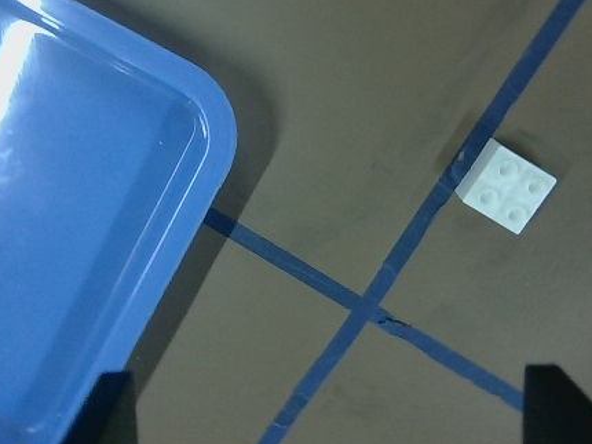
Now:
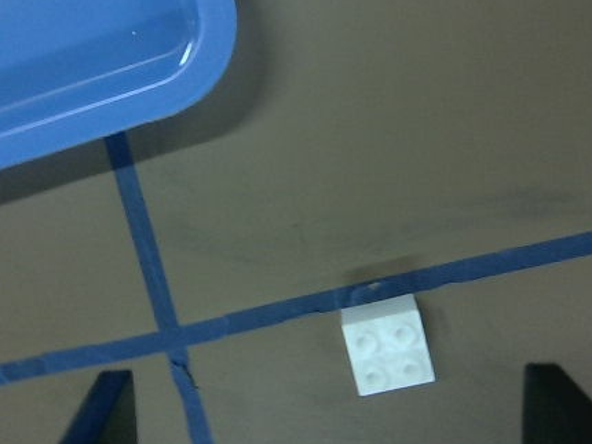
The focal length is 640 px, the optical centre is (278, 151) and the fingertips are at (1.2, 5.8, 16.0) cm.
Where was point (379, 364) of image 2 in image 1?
[511, 203]
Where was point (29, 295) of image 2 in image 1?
[251, 361]
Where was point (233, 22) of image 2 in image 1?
[210, 79]
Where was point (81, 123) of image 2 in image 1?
[181, 227]
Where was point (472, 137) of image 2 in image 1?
[434, 0]
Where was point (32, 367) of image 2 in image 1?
[295, 404]
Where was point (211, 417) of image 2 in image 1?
[437, 335]
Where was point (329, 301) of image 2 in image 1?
[442, 192]
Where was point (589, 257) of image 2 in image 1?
[586, 2]
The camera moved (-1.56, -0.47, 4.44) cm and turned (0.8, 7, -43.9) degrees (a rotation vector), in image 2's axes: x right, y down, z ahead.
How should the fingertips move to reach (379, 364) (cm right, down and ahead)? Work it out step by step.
Match in image 1: (511, 203)
Lens distortion: small
Corrected for the turn = (511, 203) rotated by (-0.8, -7, 43.9) degrees = (333, 325)
Shift in x = 333 - 379 = -46 px
Pixels from centre = 333 - 278 = 55 px
Depth = (focal length * move right - pixels from centre * move ahead) / shift = (640 * (-1.56) - 55 * 4.44) / (-46) = (-998.4 - 244.2) / (-46) = -1242.6 / (-46) = 27.0 cm
Right of the camera = (x - centre x) * depth / focal length = (379 - 278) * 27.0 / 640 = 4.3 cm
Down from the camera = (y - centre y) * depth / focal length = (364 - 151) * 27.0 / 640 = 9.0 cm
From the fingertips = (right, down, depth) - fingertips = (4.3, 9.0, 27.0) - (1.2, 5.8, 16.0) = (3.1, 3.2, 11.0) cm
Between the fingers? no
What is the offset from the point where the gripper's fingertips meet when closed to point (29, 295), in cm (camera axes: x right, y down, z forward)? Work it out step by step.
Match in image 1: (251, 361)
Lens distortion: small
Corrected for the turn = (251, 361) rotated by (-0.8, -7, 43.9) degrees = (32, 267)
Shift in y = 267 - 295 = -28 px
Pixels from centre = 267 - 151 = 116 px
Depth = (focal length * move down - pixels from centre * move ahead) / shift = (640 * (-0.47) - 116 * 4.44) / (-28) = (-300.8 - 515.04) / (-28) = -815.84 / (-28) = 29.1 cm
Right of the camera = (x - centre x) * depth / focal length = (29 - 278) * 29.1 / 640 = -11.3 cm
Down from the camera = (y - centre y) * depth / focal length = (295 - 151) * 29.1 / 640 = 6.5 cm
From the fingertips = (right, down, depth) - fingertips = (-11.3, 6.5, 29.1) - (1.2, 5.8, 16.0) = (-12.5, 0.7, 13.1) cm
Between the fingers? no
